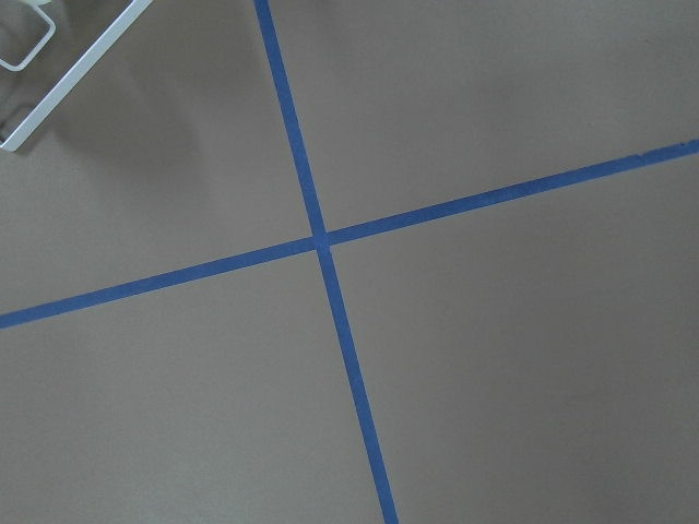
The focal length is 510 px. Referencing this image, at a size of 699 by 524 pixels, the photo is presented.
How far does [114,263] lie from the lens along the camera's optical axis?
0.372 meters

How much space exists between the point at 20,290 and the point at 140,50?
19.7 centimetres

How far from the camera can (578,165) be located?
0.361 meters

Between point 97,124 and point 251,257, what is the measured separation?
0.148 m

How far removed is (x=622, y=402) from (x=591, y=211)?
0.139 meters

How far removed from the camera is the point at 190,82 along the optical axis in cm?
36.8

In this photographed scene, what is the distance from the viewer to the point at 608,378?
0.363m

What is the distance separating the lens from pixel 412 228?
0.365m

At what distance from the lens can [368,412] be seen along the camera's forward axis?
36.8 centimetres

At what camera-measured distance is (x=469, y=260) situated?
0.364m

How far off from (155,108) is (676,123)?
372 mm

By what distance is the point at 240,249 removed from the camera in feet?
1.211

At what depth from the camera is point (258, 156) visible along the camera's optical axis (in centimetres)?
36.7

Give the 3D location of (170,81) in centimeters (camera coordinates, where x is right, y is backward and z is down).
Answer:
(-13.0, -36.8, -13.3)

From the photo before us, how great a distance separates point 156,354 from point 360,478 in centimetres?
17.4

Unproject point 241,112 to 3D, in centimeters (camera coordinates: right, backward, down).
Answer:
(-7.8, -36.7, -11.0)

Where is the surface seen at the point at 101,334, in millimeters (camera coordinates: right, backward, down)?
(-183, -373, 51)

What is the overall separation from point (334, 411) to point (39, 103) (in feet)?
1.005
